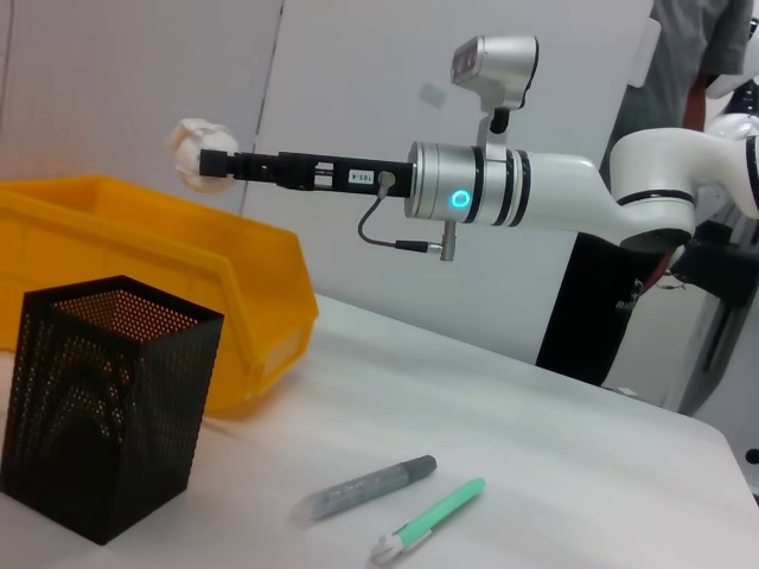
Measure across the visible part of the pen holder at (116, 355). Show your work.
Actual size ≈ 13.6 cm
Edge pixels: (75, 531), (130, 278)
Apparent size = √((130 − 75)² + (531 − 278)²) = 259 px
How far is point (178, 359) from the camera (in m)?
0.36
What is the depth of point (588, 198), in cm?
58.3
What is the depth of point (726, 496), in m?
0.61
